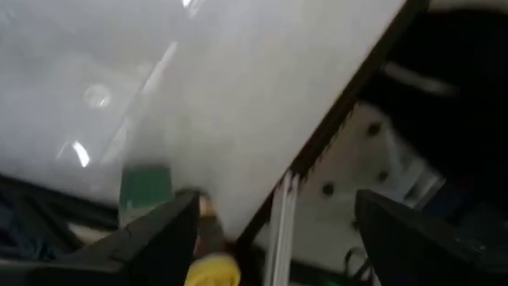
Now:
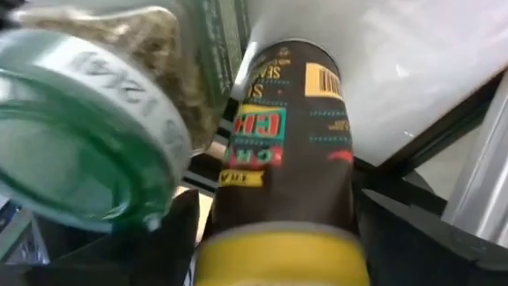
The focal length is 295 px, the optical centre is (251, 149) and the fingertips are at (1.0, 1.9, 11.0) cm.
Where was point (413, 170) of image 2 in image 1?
[252, 240]
